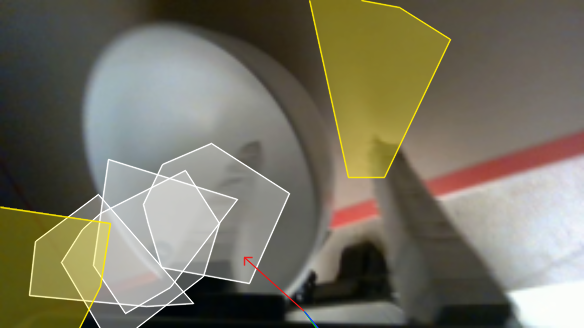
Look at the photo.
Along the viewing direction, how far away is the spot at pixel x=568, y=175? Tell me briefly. Seen from the camera, the spot at pixel x=568, y=175 lies at a depth of 50.4 cm.
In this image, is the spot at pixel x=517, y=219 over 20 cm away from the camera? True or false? True.
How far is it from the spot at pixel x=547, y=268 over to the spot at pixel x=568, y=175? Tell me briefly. Going straight from the spot at pixel x=547, y=268 to the spot at pixel x=568, y=175 covers 19.1 cm.
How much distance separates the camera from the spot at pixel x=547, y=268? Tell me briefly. The distance between the lens and the spot at pixel x=547, y=268 is 56.2 cm.
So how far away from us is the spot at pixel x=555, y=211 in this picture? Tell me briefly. Along the camera's viewing axis, the spot at pixel x=555, y=211 is 52.7 cm out.
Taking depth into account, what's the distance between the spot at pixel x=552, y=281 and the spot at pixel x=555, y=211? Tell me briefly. From the spot at pixel x=552, y=281 to the spot at pixel x=555, y=211 it is 15.0 cm.
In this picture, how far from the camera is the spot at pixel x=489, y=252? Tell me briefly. The spot at pixel x=489, y=252 lies at roughly 60.3 cm from the camera.
